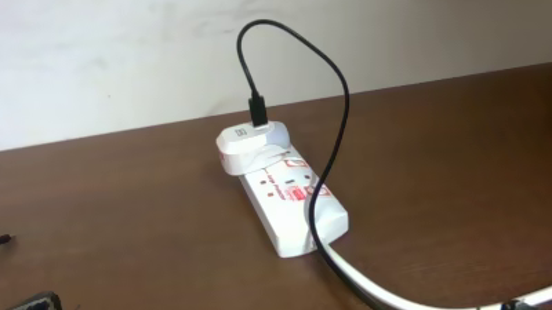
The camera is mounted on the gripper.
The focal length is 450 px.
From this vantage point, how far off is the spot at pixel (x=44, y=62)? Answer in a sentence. Relative to the camera, the spot at pixel (x=44, y=62) sits at a depth of 571 millimeters.
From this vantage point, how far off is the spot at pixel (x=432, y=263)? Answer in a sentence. Relative to the camera, the spot at pixel (x=432, y=263) sits at a depth of 346 millimeters.
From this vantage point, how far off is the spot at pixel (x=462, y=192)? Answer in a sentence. Relative to the camera, the spot at pixel (x=462, y=192) sits at a depth of 422 millimeters.
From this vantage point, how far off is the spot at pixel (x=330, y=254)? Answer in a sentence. Relative to the camera, the spot at pixel (x=330, y=254) sits at a depth of 346 millimeters.
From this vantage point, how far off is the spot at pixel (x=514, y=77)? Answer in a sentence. Relative to the camera, the spot at pixel (x=514, y=77) sits at a depth of 645 millimeters.
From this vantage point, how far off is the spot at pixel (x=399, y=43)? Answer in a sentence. Relative to the camera, the spot at pixel (x=399, y=43) sits at a depth of 632 millimeters.
